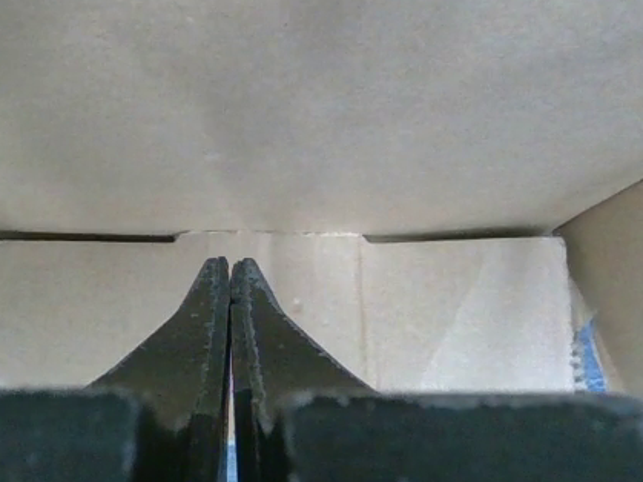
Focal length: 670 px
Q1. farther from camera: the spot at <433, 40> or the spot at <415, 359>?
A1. the spot at <415, 359>

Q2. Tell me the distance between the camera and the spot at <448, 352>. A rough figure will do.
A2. around 21cm

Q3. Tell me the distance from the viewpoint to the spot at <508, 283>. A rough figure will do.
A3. around 21cm

